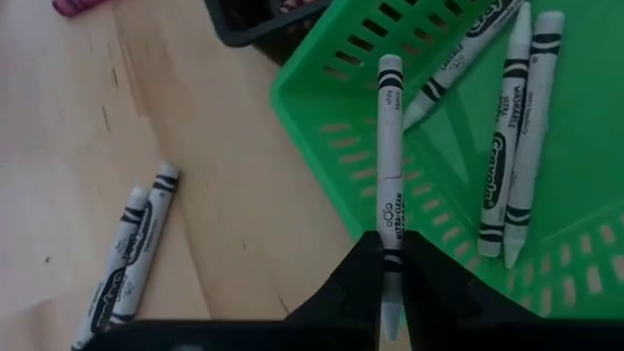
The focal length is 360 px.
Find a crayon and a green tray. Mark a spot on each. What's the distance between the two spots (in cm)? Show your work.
Crayon: at (551, 19), depth ≈ 14.3 cm
Green tray: at (593, 197), depth ≈ 14.4 cm
Offset across the image ≈ 7.4 cm
Depth offset = 14.4 − 14.3 = 0.1 cm
Total distance = √(offset across the image² + depth offset²) = √(7.4² + 0.1²) = 7.4 cm
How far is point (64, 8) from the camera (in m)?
0.186
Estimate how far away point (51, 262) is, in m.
0.165
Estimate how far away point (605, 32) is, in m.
0.144
